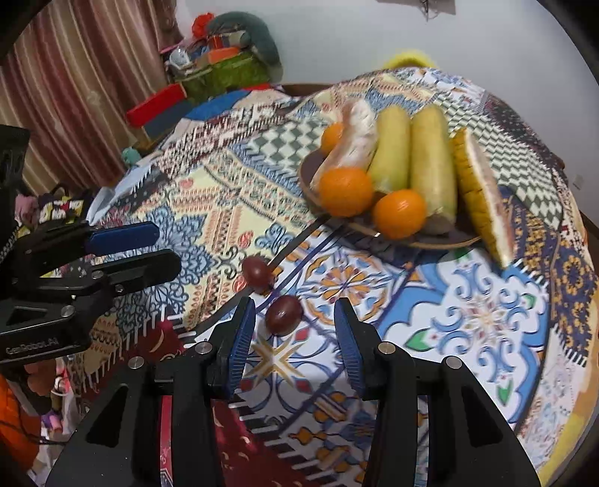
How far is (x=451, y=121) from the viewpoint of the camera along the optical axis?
0.261 m

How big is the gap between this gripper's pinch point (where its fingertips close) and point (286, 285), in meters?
0.030

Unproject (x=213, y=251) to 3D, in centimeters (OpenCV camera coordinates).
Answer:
(-6.4, 0.2, 18.1)

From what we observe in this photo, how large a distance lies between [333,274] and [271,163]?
5.87 inches

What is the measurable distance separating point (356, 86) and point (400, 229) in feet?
1.118

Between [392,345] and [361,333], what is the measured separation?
0.047ft

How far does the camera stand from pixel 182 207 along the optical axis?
8.38 inches

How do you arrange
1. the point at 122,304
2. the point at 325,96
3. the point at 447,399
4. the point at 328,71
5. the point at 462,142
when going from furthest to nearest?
1. the point at 328,71
2. the point at 325,96
3. the point at 122,304
4. the point at 462,142
5. the point at 447,399

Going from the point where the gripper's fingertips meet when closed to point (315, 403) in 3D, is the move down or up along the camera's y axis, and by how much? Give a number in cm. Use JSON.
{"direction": "down", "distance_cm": 4.7}

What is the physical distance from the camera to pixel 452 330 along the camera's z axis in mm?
112

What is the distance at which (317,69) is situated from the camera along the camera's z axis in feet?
3.744

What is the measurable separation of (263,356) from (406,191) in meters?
0.132

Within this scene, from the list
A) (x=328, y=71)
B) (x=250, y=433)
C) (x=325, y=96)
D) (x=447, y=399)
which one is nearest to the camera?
(x=447, y=399)

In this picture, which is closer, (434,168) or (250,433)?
(250,433)

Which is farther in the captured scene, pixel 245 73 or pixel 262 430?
pixel 245 73

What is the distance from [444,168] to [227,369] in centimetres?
17.4

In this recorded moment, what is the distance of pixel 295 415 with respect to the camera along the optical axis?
0.101 m

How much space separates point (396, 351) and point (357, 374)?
17 mm

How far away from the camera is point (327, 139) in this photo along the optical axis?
20.5 centimetres

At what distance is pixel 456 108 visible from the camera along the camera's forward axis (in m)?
0.272

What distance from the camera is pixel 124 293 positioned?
0.089m

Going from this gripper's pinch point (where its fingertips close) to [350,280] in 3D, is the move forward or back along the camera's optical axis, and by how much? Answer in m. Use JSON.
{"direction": "forward", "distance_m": 0.021}

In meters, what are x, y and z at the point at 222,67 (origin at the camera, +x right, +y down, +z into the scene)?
(-0.418, -1.083, 1.033)

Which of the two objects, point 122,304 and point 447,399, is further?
point 122,304

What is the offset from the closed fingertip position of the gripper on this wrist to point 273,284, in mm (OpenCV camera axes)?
(-14, -12, 29)

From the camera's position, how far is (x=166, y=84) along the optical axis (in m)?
1.178

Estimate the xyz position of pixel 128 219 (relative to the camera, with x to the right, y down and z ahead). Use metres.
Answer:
(-0.229, -0.040, 0.264)
